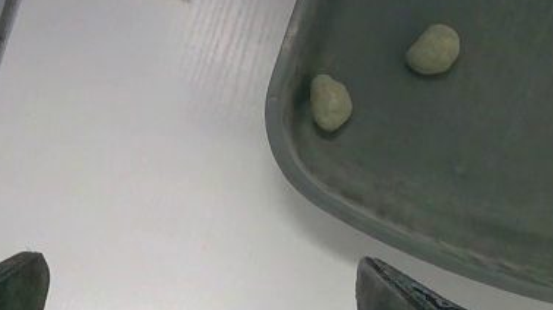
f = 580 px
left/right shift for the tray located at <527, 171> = Right by 18.9 centimetres.
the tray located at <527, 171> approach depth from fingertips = 16.5 centimetres.
